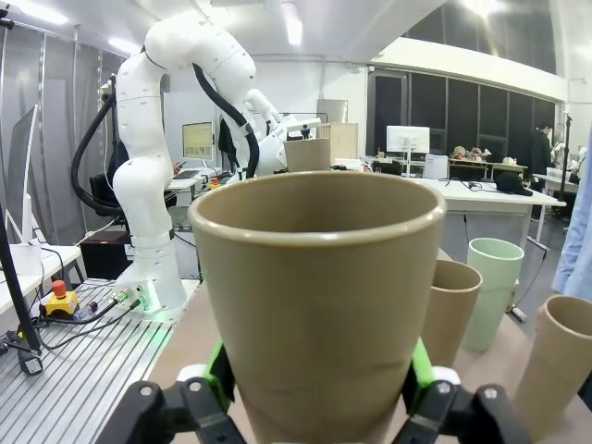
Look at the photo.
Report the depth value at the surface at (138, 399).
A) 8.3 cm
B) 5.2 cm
A)
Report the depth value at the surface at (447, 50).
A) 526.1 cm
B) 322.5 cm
A)
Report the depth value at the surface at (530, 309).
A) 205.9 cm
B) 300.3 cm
A)
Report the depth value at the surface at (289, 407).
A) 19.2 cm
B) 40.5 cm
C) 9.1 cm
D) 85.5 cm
C)
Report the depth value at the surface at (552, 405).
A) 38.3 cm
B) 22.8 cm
B)
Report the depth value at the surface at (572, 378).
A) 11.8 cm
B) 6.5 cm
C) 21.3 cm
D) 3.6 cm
C)
